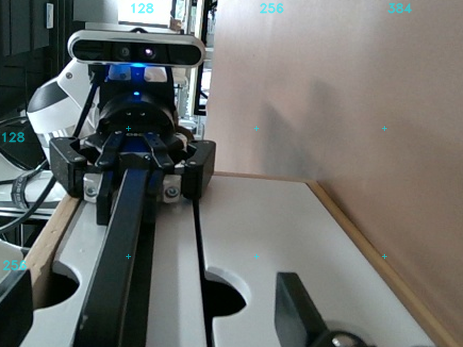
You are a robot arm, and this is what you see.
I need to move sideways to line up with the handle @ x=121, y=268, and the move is 13 mm left.
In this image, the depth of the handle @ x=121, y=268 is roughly 159 mm.
